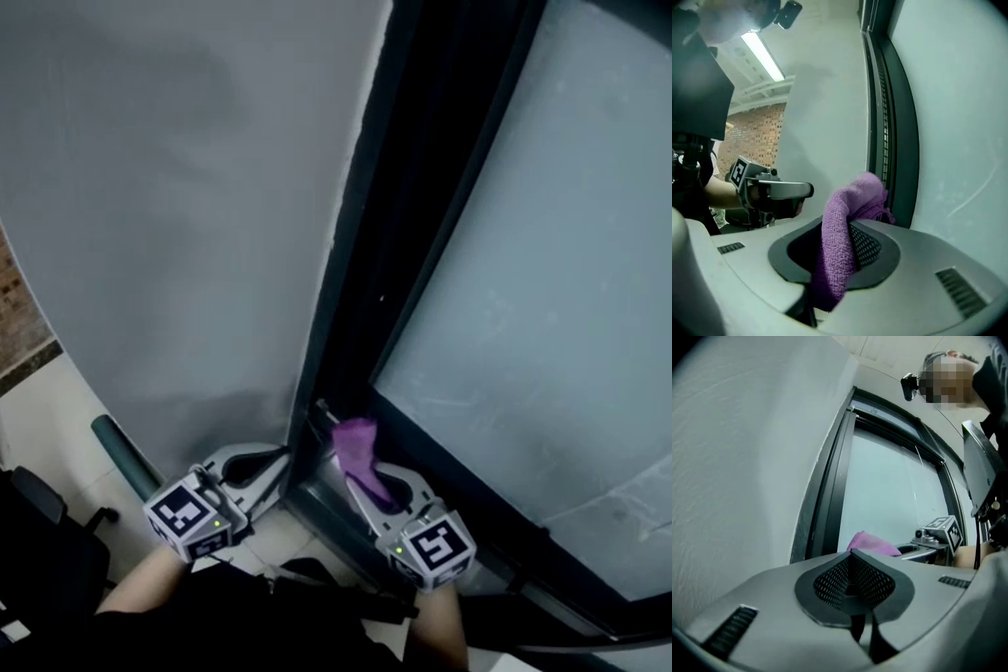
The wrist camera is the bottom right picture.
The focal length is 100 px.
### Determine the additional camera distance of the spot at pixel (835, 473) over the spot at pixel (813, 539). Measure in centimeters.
6.2

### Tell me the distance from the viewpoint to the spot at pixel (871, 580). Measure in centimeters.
7.1

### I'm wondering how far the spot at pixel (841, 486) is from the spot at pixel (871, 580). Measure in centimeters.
24.6

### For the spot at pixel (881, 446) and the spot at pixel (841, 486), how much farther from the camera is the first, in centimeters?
21.8

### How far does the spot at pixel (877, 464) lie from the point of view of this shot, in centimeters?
43.9

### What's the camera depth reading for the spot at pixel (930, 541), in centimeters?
14.3

